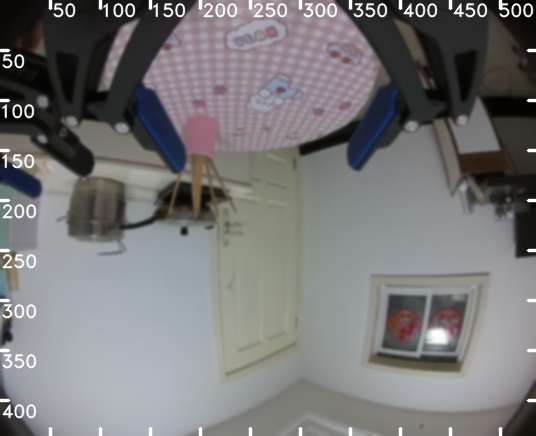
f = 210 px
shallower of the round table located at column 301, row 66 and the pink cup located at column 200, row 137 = the round table
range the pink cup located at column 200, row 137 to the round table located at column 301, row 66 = 0.27m
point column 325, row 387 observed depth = 1.64m
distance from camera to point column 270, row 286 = 1.63m
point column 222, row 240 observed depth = 1.34m
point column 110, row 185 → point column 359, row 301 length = 1.82m
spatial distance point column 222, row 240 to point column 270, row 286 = 0.58m
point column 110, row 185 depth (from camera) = 0.62m
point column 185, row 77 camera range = 0.29m
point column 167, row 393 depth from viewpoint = 0.93m
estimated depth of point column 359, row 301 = 1.53m
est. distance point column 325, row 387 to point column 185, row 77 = 2.48m
